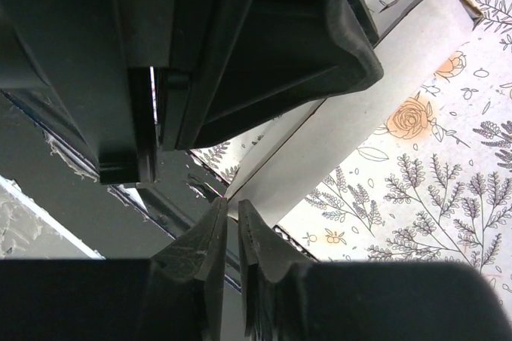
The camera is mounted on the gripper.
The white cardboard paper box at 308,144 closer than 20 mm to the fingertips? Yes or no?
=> No
